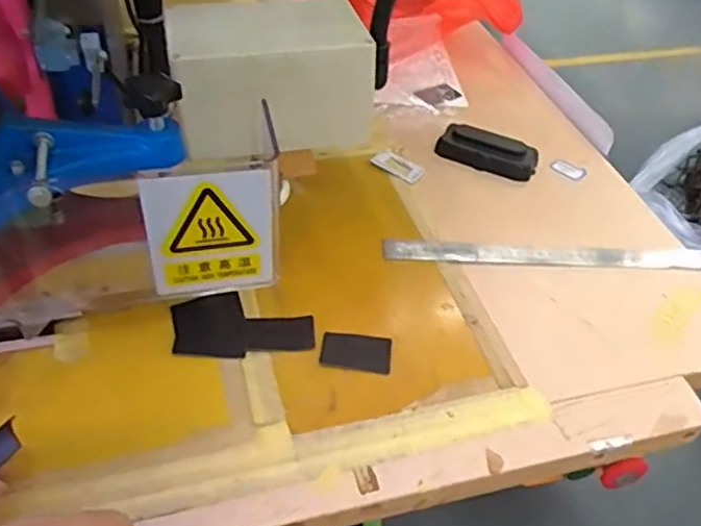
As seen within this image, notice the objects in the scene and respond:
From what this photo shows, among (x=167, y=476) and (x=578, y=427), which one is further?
(x=578, y=427)

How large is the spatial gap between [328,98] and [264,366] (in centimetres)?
21.5

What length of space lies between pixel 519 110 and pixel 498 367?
45.6 centimetres

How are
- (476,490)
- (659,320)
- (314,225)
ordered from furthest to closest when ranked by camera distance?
(314,225) > (659,320) > (476,490)

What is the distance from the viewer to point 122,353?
506 mm

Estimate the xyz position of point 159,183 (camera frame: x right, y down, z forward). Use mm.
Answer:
(-115, -48, 413)

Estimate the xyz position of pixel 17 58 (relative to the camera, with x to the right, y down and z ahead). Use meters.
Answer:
(-0.241, -0.148, 0.497)

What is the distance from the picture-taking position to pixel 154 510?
42.7 cm

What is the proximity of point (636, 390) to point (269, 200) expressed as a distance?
32.2 cm

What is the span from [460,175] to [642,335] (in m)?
0.25

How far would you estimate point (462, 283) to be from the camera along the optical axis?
59.4 centimetres

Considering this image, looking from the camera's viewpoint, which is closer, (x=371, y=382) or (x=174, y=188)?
(x=174, y=188)

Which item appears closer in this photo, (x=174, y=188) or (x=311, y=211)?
(x=174, y=188)

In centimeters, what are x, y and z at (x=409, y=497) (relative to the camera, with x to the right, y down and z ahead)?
(4.1, 15.9, 45.3)

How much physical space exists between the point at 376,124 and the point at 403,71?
136 mm

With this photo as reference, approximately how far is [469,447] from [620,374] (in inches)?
6.04

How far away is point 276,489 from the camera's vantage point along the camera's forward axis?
1.454ft

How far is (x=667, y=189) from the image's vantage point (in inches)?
81.61

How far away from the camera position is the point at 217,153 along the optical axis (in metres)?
0.52

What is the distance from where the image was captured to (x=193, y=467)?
44.3cm

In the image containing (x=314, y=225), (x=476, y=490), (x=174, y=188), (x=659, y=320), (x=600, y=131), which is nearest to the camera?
(x=174, y=188)

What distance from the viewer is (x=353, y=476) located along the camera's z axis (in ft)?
1.49

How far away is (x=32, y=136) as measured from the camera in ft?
1.40
